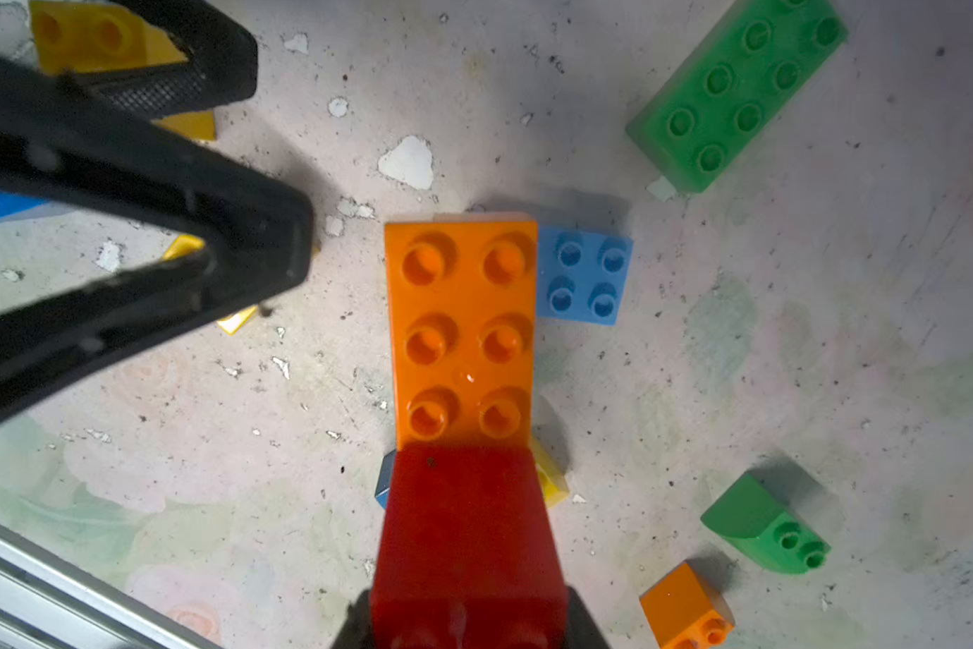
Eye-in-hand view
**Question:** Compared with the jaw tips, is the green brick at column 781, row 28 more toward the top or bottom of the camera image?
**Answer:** The green brick at column 781, row 28 is closer to the top edge than the jaw tips.

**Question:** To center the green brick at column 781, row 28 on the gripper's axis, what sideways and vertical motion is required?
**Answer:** To center the green brick at column 781, row 28 on the tool axis, the gripper moves 4.0 inches right and 4.0 inches up.

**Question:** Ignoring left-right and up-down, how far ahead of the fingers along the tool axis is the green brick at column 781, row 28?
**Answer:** Close to 4.5 inches.

